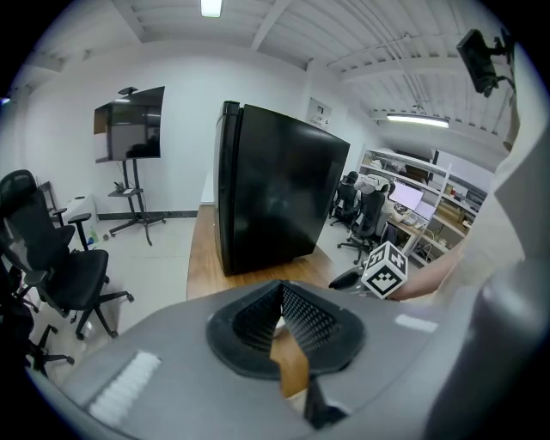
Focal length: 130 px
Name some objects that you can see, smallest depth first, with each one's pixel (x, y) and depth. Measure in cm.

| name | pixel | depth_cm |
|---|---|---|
| black and white marker cube | [386, 271] | 18.1 |
| black mini fridge | [277, 175] | 31.0 |
| black office chair | [363, 234] | 156.1 |
| black office chair | [344, 210] | 240.4 |

